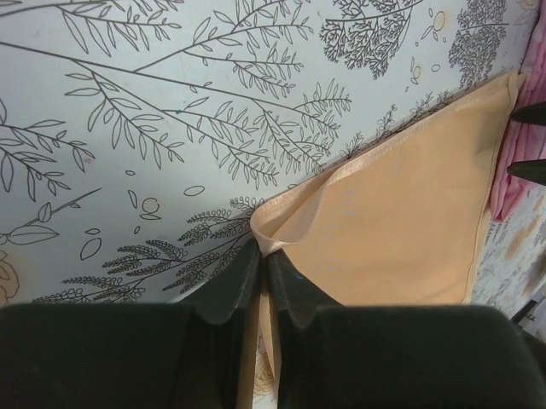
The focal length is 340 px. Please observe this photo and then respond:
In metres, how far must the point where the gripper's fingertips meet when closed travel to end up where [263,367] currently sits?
0.09

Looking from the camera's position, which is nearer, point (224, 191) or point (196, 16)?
point (196, 16)

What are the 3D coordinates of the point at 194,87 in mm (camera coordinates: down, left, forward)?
(-39, 24, 109)

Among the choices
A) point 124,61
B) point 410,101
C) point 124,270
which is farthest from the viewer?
point 410,101

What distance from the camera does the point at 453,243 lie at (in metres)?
0.28

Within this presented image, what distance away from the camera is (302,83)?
0.13 m

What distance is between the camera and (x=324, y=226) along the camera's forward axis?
0.17 m

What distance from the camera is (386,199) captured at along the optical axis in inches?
7.72

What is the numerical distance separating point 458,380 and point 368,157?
15.1 cm

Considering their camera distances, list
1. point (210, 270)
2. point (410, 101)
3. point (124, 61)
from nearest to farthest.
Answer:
point (124, 61)
point (210, 270)
point (410, 101)

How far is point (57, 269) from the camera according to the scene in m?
0.11

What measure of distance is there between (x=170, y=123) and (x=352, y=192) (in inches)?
4.08

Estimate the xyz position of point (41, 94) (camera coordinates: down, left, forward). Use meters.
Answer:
(-0.030, 0.059, 0.086)

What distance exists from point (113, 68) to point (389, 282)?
0.718 ft

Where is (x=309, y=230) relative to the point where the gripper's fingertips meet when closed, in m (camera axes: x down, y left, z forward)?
(-0.007, -0.022, 0.014)

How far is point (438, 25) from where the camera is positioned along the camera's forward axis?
0.544 ft

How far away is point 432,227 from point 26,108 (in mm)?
248

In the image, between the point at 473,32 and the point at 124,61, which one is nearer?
the point at 124,61

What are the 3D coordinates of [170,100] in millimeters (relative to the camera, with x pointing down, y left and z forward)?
(-34, 31, 106)

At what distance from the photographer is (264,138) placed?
0.13 meters

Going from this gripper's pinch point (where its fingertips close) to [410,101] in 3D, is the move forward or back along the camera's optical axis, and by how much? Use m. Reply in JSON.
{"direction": "forward", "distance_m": 0.027}

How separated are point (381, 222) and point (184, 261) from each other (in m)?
0.12

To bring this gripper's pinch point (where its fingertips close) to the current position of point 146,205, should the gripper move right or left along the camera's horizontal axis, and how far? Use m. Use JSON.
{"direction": "left", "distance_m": 0.040}

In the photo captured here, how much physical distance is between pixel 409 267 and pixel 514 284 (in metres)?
0.36

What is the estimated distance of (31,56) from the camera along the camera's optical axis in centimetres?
8.2

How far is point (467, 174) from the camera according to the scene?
24.6cm

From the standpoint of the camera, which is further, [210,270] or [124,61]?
[210,270]
